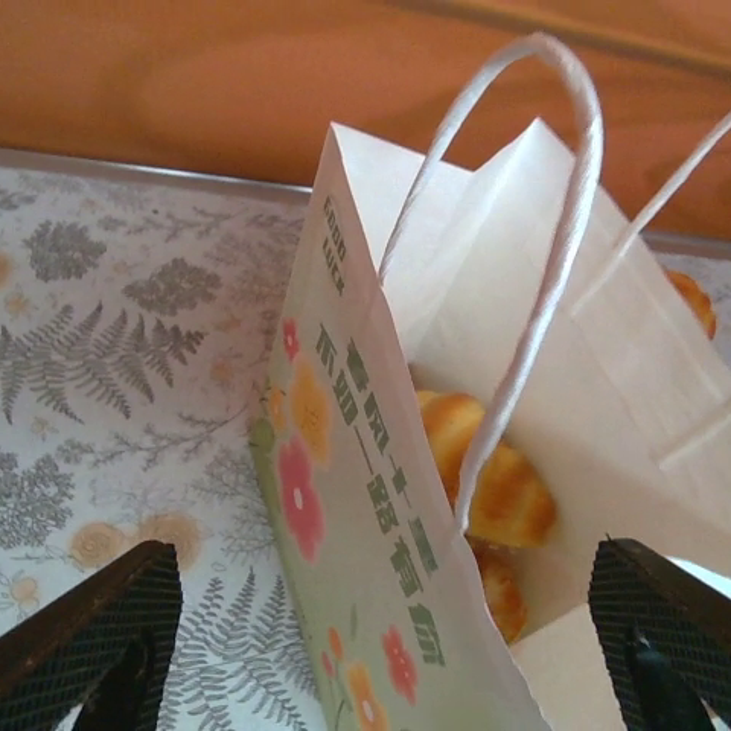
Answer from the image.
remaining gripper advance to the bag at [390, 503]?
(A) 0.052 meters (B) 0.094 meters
B
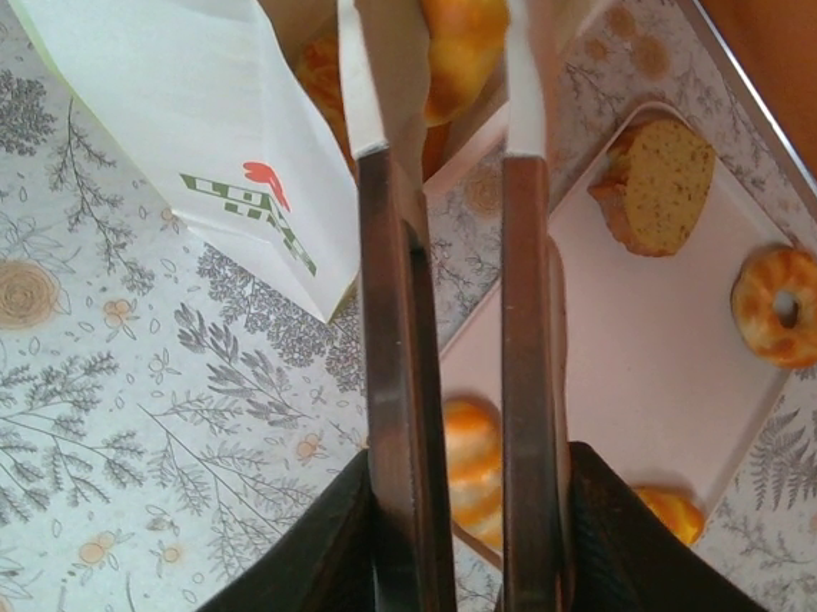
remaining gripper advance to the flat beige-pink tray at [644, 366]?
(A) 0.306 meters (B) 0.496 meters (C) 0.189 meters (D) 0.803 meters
A
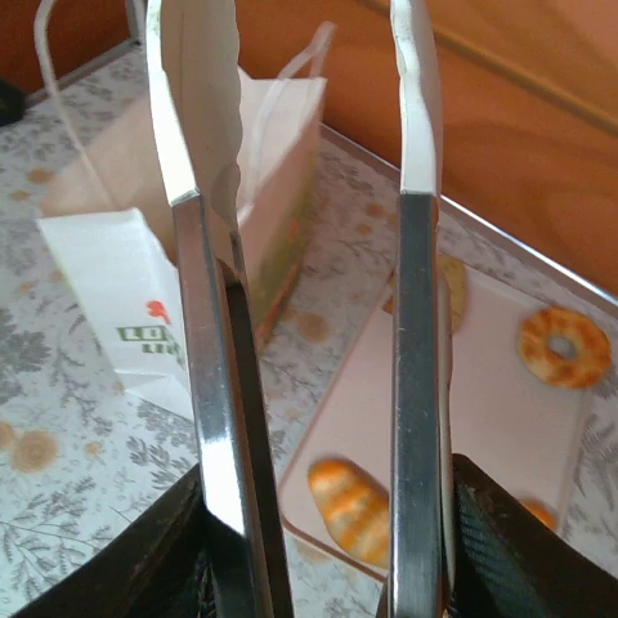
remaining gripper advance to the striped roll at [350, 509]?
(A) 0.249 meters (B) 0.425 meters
A
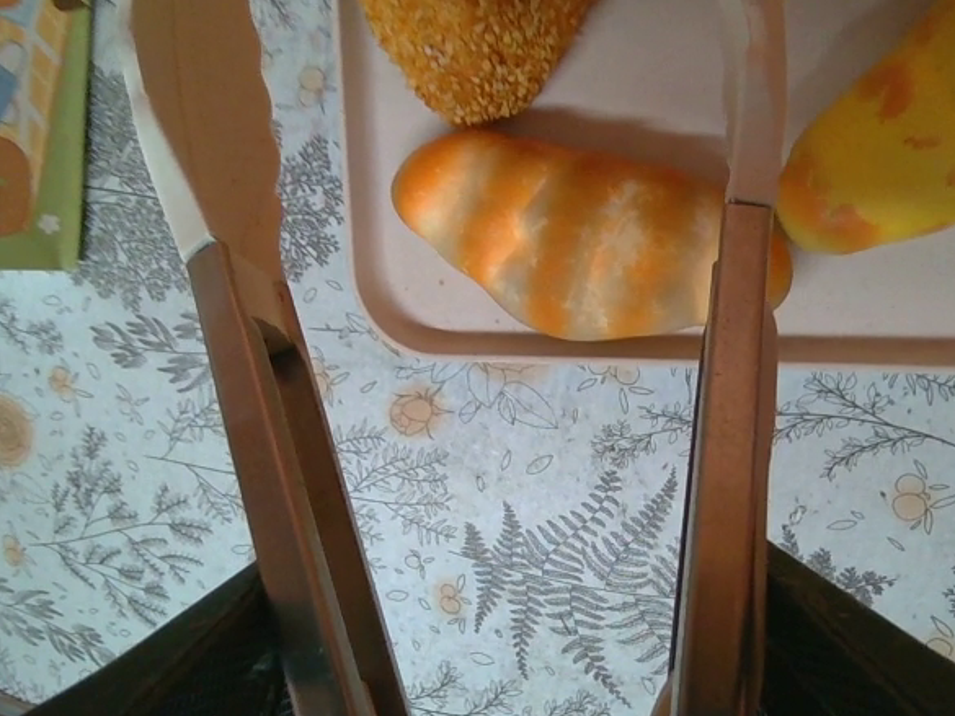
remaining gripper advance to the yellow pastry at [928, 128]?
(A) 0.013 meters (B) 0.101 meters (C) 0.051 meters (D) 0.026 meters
B
